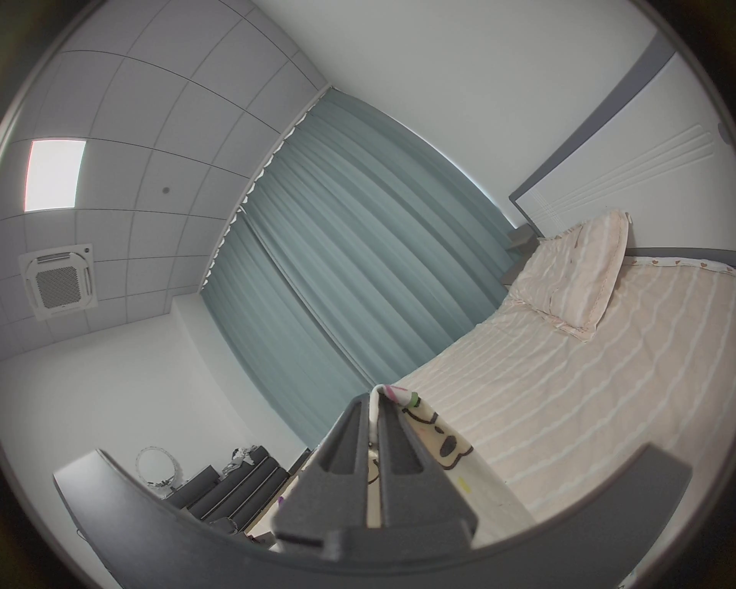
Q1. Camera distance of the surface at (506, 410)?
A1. 0.44 metres

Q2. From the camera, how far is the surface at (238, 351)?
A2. 2.38 metres

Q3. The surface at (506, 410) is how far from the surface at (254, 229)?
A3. 2.49 metres

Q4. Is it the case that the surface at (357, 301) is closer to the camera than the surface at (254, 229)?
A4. yes

